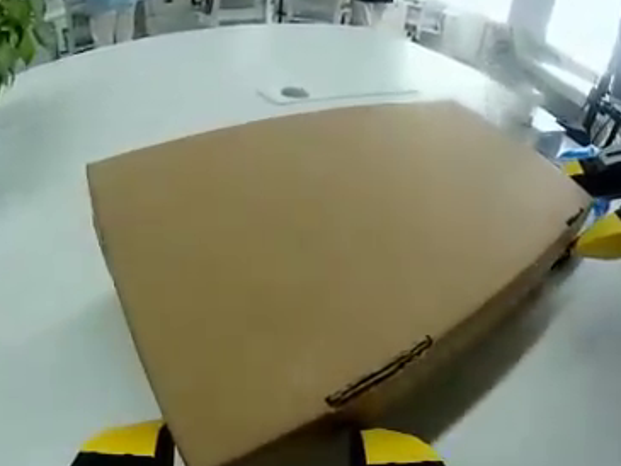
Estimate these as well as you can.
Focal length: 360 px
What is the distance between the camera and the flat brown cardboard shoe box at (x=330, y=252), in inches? about 4.9in
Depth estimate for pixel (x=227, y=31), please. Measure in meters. about 0.816m
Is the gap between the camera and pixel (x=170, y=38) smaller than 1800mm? yes
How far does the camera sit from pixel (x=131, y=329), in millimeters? about 95mm
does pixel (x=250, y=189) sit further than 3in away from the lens yes
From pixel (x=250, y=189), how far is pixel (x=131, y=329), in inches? about 2.9in
